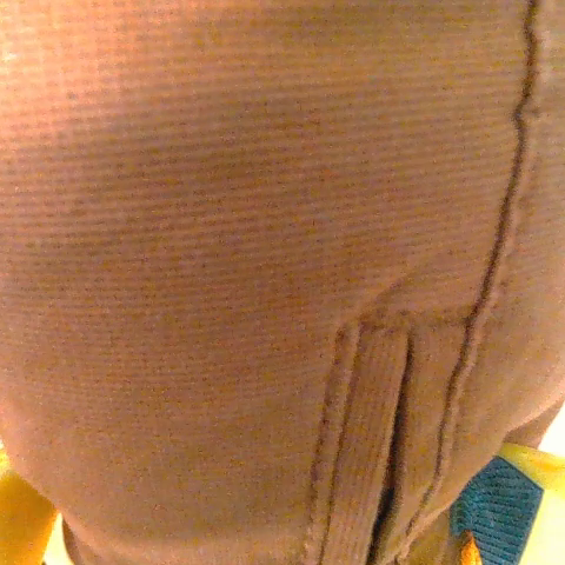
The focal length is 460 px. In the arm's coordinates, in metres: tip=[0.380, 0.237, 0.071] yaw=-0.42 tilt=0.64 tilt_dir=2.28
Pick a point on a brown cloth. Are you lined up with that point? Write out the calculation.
Brown cloth: pixel (252, 264)
Spot straight below the gripper: (266, 462)
Offset right in the picture ≈ 0.015 m, ignoring height (the point only appears left of the landing spot because of the viewpoint)
Offset up in the picture ≈ 0.044 m
Picture right, in the arm's axes = (cos(yaw), sin(yaw)) = (cos(-0.42), sin(-0.42)) = (0.913, -0.408)
Picture up, in the arm's axes = (-sin(yaw), cos(yaw)) = (0.408, 0.913)
Move = offset right · picture right + offset up · picture up = 0.015 · (0.913, -0.408) + 0.044 · (0.408, 0.913) = (0.032, 0.034) m
Goal = tip + move = (0.380, 0.237) + (0.032, 0.034) = (0.412, 0.271) m
Distance to move = √(0.032² + 0.034²) = 0.047 m
Lined up (within 0.02 m)? 0.047 ≥ 0.02, so no
